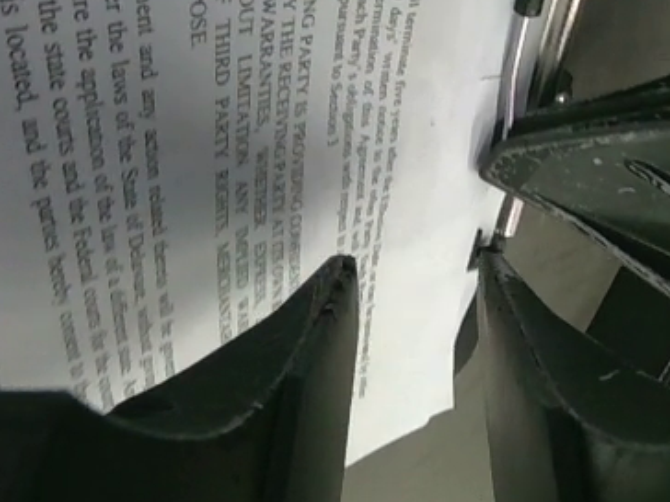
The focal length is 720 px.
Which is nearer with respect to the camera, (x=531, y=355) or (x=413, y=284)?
(x=531, y=355)

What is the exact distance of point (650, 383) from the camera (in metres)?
0.078

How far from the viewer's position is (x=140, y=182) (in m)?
0.123

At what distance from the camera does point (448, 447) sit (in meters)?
0.315

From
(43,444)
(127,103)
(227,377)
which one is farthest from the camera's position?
(127,103)

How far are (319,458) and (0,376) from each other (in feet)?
0.214

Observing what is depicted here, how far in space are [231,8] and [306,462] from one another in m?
0.073

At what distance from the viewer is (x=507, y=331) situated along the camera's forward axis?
100 millimetres

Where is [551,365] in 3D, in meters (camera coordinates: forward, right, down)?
(0.085, 0.026, 0.014)

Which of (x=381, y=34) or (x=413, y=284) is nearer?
(x=381, y=34)

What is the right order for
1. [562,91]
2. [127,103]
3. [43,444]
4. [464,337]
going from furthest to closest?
[464,337] > [562,91] > [127,103] > [43,444]

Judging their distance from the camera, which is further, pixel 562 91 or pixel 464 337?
pixel 464 337

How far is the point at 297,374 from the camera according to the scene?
0.282 feet

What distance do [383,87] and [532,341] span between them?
0.077 metres

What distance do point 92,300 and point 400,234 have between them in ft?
0.275

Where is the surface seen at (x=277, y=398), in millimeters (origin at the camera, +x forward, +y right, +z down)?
(79, -6, 16)

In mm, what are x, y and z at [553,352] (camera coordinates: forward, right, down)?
(89, 28, 13)

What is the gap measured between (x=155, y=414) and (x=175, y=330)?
0.253 ft

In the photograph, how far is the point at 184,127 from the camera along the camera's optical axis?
12.3 centimetres

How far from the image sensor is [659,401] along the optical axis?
0.071 metres

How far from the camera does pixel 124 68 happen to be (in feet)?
0.357

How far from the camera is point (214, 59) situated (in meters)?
0.119

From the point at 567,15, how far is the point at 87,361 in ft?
0.459
